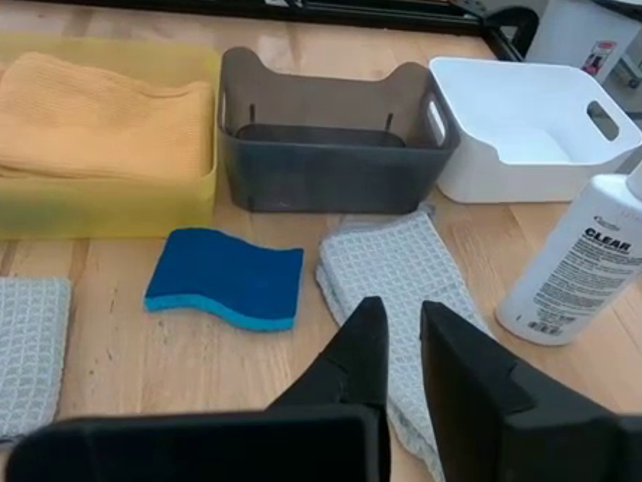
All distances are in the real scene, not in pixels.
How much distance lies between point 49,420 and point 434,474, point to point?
23 centimeters
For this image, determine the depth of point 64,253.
36 centimeters
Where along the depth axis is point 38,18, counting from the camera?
56 centimeters
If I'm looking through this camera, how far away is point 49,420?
28 centimeters
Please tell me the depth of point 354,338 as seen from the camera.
8 centimeters
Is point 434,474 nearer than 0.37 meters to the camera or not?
Yes
